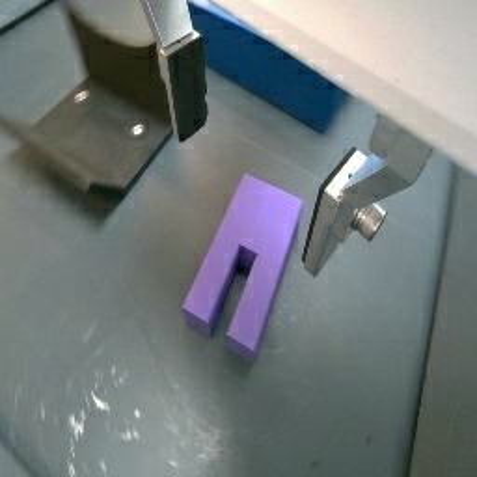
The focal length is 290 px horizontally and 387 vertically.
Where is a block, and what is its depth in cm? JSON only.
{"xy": [256, 233], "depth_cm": 21.5}
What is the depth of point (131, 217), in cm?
24.6
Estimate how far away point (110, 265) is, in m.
0.226
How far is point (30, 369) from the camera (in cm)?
19.1
